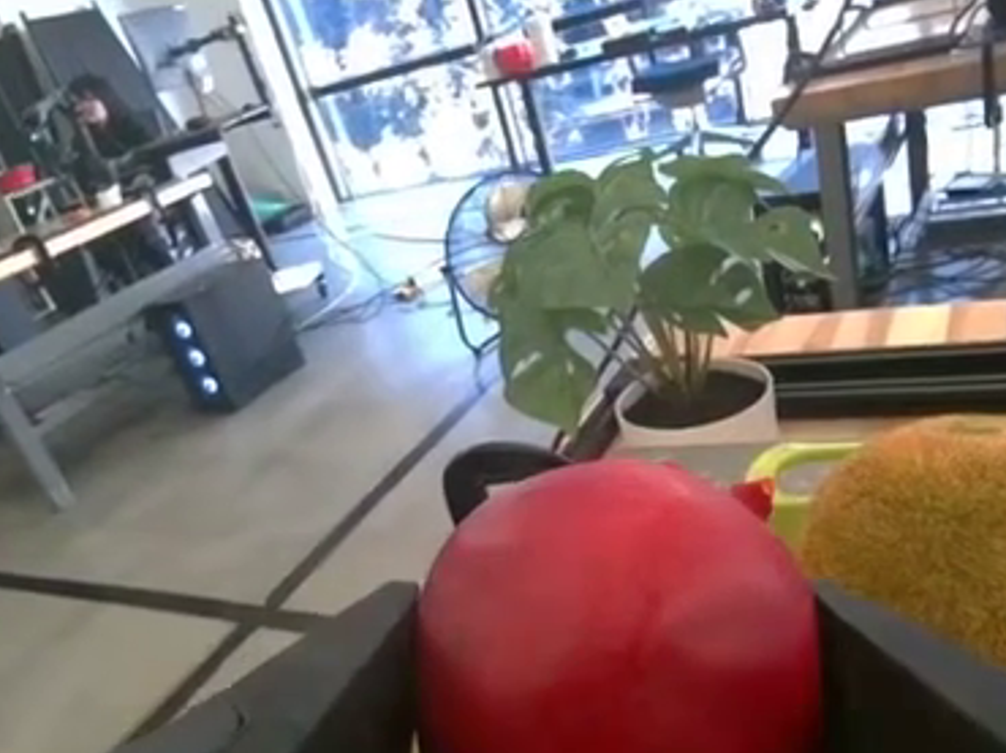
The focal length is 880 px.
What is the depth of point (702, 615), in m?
0.089
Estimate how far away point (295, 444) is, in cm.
312.5
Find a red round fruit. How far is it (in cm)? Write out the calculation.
Location: (618, 634)
Opposite edges: (419, 686), (819, 667)
Apparent size = √((819 − 419)² + (686 − 667)²) = 400 px
Physical size ≈ 4.3 cm
Distance = focal length × physical size ÷ apparent size = 880 × 4.3 ÷ 400 = 9.5 cm
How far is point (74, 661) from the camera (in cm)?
229.1
